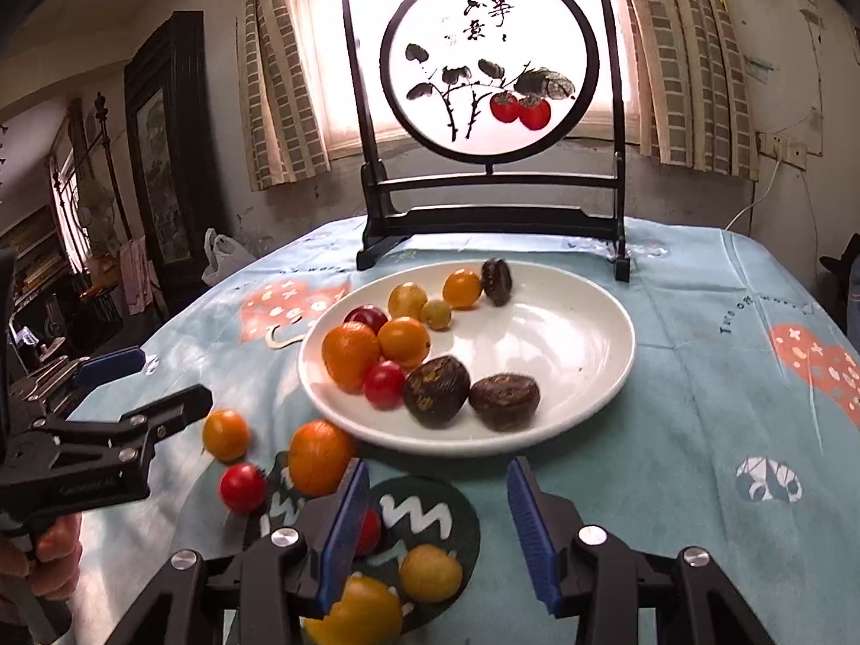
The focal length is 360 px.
Of the dark brown fruit @ column 437, row 387 and the small yellow fruit @ column 430, row 574, is the dark brown fruit @ column 437, row 387 the one that isn't nearer the camera?
1. yes
2. no
Answer:
1.
Would a gripper entering from the left border of the photo reach the white plate @ column 562, row 332 sooner than one entering from the right border?
1. yes
2. no
Answer:
2.
